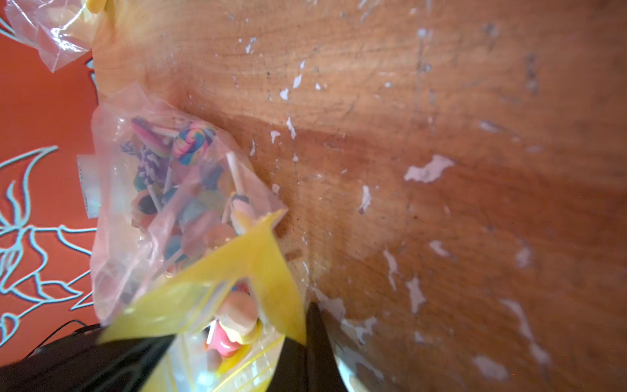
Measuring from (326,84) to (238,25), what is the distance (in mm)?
64

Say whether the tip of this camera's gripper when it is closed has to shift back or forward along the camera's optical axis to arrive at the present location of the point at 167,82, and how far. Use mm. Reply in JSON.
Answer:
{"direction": "forward", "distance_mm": 82}

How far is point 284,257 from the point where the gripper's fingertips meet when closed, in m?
0.026

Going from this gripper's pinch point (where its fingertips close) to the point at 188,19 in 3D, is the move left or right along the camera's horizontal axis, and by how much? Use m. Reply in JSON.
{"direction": "left", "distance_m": 0.077}

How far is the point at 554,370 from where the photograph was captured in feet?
0.160

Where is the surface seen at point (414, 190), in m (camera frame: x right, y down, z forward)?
(0.031, 0.000, 0.063)

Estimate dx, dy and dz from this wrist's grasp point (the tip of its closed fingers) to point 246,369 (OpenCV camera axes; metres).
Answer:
(-0.033, 0.037, 0.021)

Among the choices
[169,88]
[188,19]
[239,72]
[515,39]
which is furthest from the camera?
[169,88]

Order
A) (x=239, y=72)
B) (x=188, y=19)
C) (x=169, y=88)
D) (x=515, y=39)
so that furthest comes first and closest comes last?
(x=169, y=88) → (x=188, y=19) → (x=239, y=72) → (x=515, y=39)

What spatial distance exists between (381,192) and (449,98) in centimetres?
2.9

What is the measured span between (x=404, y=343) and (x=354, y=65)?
8.5 centimetres

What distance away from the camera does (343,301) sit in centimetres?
8.5

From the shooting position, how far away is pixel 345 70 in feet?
0.240

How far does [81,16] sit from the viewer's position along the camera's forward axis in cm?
24.5

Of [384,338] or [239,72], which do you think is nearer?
[384,338]

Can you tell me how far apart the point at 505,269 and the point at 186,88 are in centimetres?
18.7

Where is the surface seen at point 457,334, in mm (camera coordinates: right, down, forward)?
(42, 37, 61)

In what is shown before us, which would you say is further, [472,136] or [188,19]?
[188,19]

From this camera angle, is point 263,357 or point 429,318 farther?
point 263,357

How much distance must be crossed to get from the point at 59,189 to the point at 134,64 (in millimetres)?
405

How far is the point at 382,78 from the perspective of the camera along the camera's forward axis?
0.215 feet

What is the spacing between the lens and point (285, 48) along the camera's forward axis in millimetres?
89

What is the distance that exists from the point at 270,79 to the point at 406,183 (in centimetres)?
7.1

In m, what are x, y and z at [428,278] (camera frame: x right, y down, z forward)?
(0.035, 0.024, 0.064)

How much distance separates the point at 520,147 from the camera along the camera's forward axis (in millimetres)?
48

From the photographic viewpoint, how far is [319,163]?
0.278 ft

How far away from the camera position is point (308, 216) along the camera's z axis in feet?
0.302
